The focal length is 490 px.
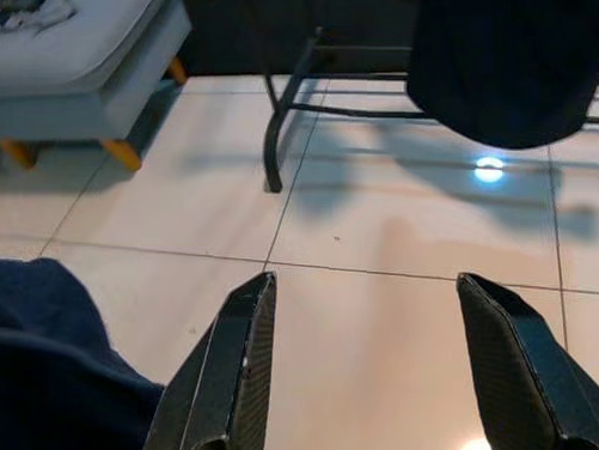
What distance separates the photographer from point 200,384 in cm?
7.5

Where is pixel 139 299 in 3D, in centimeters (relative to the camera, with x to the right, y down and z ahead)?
(-31.2, 14.6, 96.8)

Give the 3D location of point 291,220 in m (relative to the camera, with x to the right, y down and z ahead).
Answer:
(-0.017, -0.009, 1.011)

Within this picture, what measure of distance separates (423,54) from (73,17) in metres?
0.710

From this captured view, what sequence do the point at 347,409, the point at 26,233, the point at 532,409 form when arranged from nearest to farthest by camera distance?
the point at 532,409
the point at 347,409
the point at 26,233

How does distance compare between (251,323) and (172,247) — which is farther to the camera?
(172,247)

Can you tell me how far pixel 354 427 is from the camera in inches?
29.71

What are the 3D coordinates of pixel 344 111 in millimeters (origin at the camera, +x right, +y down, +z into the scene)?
(96, -239, 1017)

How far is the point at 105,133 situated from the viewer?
106.7cm

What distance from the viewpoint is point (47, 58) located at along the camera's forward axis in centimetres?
93.4

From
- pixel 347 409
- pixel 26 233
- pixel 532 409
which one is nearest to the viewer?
pixel 532 409

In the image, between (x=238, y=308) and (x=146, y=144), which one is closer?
(x=238, y=308)

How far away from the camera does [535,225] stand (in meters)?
0.883

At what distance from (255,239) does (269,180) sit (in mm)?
136

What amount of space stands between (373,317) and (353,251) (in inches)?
5.62

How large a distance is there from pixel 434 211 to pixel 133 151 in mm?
722

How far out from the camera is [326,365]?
2.678 ft

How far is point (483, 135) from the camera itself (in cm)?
79.1

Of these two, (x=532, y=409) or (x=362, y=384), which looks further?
(x=362, y=384)

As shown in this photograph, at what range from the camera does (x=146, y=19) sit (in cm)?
106.7

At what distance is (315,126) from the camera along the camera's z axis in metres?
1.178

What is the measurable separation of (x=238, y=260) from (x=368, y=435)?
1.359 ft

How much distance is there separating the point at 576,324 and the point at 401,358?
29.2cm
